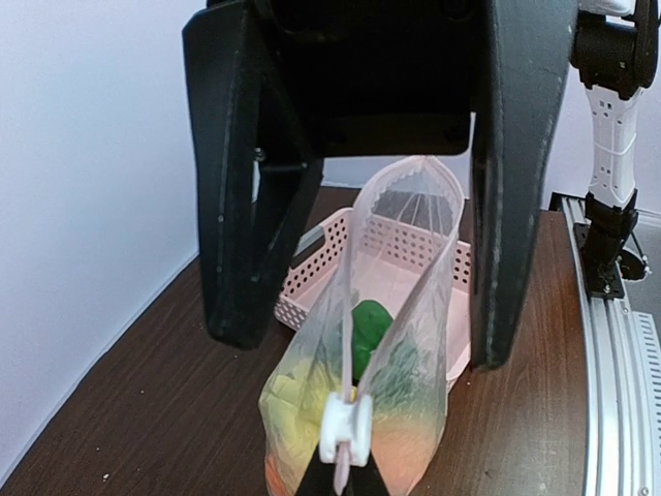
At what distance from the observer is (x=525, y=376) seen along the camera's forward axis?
0.37m

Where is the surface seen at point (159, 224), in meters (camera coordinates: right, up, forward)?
(-0.345, 0.065, 0.604)

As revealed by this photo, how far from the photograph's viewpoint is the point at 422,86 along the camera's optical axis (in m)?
0.09

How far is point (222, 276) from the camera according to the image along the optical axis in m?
0.06

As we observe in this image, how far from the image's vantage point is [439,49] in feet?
0.24

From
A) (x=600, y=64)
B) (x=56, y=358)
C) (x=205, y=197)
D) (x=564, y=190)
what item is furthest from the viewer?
(x=564, y=190)

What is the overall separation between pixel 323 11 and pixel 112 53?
0.60 meters

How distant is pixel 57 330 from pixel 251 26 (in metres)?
0.59

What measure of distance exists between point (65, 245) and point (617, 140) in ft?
2.59

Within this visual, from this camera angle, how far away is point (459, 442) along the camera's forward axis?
32.3 centimetres

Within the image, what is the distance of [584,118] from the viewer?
0.55m

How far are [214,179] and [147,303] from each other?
0.62 m

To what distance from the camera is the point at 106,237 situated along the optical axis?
1.649ft

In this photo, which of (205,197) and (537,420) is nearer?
(205,197)

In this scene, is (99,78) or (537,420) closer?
(537,420)

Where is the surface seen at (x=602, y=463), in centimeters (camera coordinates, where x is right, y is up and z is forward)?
(28.6, -22.2, 25.7)

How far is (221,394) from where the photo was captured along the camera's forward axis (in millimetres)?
413

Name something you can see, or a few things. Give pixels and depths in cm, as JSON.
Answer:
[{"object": "small white slider", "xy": [344, 426], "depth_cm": 8.2}]
